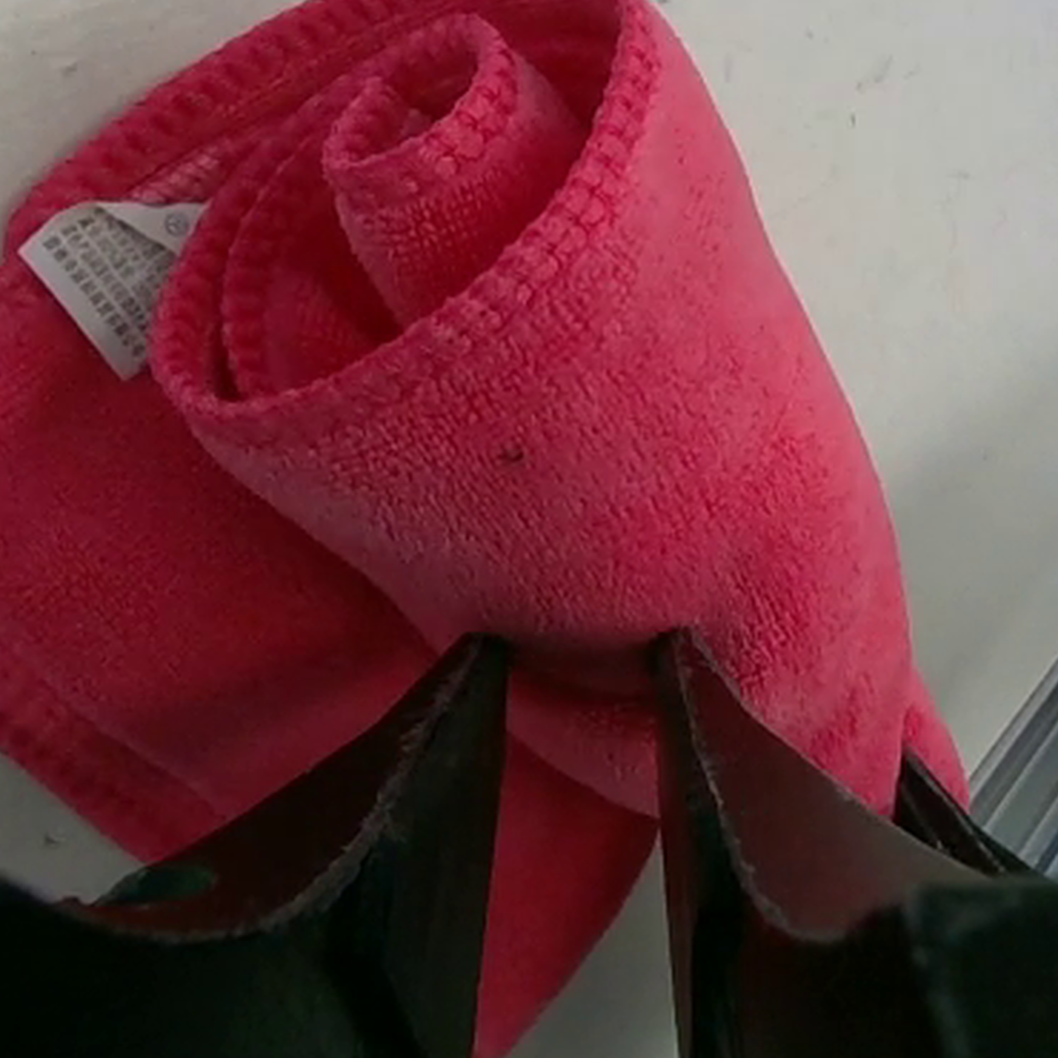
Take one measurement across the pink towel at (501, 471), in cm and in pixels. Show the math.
Physical size ≈ 11.4 cm
Edges: (10, 753), (796, 303)
Size in pixels = √((796 − 10)² + (753 − 303)²) = 906 px
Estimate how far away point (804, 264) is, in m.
0.25
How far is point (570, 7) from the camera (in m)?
0.13
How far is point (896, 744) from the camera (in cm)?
17.4
